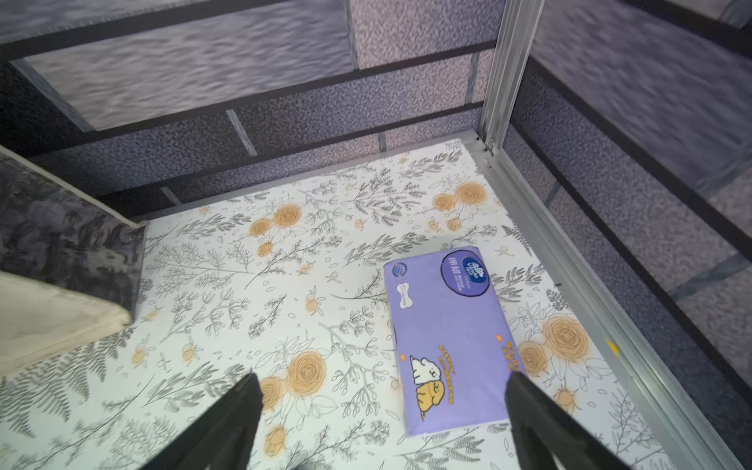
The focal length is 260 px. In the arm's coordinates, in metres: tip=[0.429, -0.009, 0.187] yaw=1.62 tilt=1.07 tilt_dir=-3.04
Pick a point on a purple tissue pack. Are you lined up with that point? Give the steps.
Purple tissue pack: pixel (451, 338)
Going straight down, the gripper lands at: (402, 414)
Gap right in the picture: about 0.044 m
Gap up in the picture: about 0.046 m
Picture right, in the arm's axes = (cos(yaw), sin(yaw)) = (cos(1.62), sin(1.62)) = (-0.049, 0.999)
Picture up, in the arm's axes = (-sin(yaw), cos(yaw)) = (-0.999, -0.049)
Move = gap right * picture right + gap up * picture up = 0.044 * (-0.049, 0.999) + 0.046 * (-0.999, -0.049) = (-0.048, 0.042) m
New position = tip + move = (0.429, -0.009) + (-0.048, 0.042) = (0.381, 0.033) m
Length of the move = sqrt((-0.048)^2 + 0.042^2) = 0.064 m
Lined up (within 0.02 m)? 0.064 >= 0.02, so no
